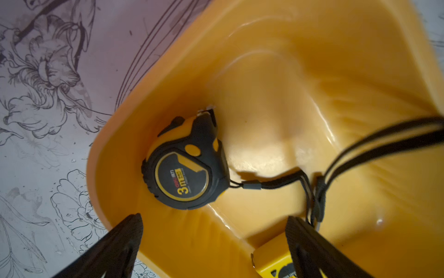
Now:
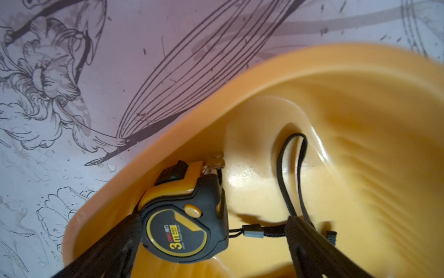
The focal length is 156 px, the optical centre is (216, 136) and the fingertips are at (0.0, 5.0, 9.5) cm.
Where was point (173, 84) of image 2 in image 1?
[158, 58]
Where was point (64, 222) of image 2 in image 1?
[76, 205]
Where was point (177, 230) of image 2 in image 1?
[181, 173]
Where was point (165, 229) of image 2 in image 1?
[171, 174]
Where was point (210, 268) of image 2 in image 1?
[214, 225]
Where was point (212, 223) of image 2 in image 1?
[211, 160]
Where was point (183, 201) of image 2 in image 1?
[183, 142]
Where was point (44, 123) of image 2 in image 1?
[51, 111]
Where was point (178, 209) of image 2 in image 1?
[180, 151]
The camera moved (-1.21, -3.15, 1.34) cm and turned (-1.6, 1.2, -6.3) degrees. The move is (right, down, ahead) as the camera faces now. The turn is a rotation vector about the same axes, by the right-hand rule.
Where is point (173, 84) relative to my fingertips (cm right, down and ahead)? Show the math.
Match in image 1: (158, 58)
Lens distortion: small
With the camera's turn undone = (158, 58) rotated by (1.6, -1.2, 6.3) degrees = (163, 46)
Disparity in y = 46 - 84 = -38 px
Pixels from centre = 46 - 136 = -90 px
Depth = (focal length * move down - pixels from centre * move ahead) / disparity = (156 * (-3.15) - (-90) * 1.34) / (-38) = (-491.4 - (-120.6)) / (-38) = -370.8 / (-38) = 9.8 cm
Right of the camera = (x - centre x) * depth / focal length = (173 - 216) * 9.8 / 156 = -2.7 cm
Down from the camera = (y - centre y) * depth / focal length = (84 - 136) * 9.8 / 156 = -3.3 cm
Offset = (right, down, depth) - fingertips = (-2.7, -3.3, 9.8) - (0.0, 5.0, 9.5) = (-2.7, -8.3, 0.3) cm
Between the fingers? no
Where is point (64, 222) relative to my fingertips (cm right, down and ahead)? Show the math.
Match in image 1: (76, 205)
Lens distortion: small
With the camera's turn undone = (76, 205) rotated by (1.6, -1.2, 6.3) degrees = (65, 185)
Disparity in y = 185 - 222 = -37 px
Pixels from centre = 185 - 136 = 49 px
Depth = (focal length * move down - pixels from centre * move ahead) / disparity = (156 * (-3.15) - 49 * 1.34) / (-37) = (-491.4 - 65.66) / (-37) = -557.06 / (-37) = 15.1 cm
Right of the camera ~ -14.7 cm
Down from the camera ~ 7.8 cm
Offset = (right, down, depth) - fingertips = (-14.7, 7.8, 15.1) - (0.0, 5.0, 9.5) = (-14.7, 2.8, 5.6) cm
Between the fingers? no
